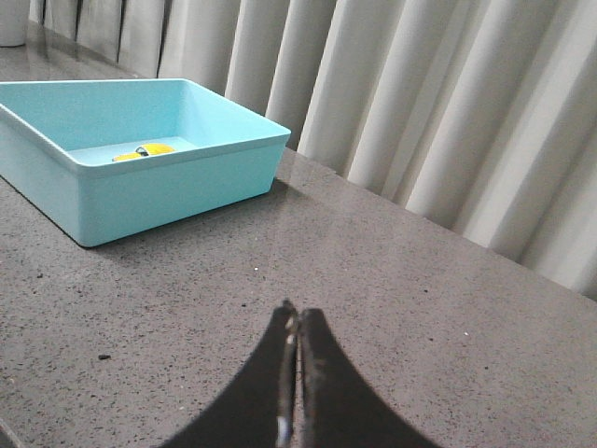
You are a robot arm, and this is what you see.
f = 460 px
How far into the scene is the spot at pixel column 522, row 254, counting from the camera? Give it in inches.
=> 28.6
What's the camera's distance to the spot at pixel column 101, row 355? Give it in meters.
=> 0.372
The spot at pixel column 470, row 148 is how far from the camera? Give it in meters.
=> 0.702
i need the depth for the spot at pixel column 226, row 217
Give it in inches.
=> 24.0
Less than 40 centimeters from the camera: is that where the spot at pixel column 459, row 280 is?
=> No.
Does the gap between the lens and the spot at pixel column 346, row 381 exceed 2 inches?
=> Yes.
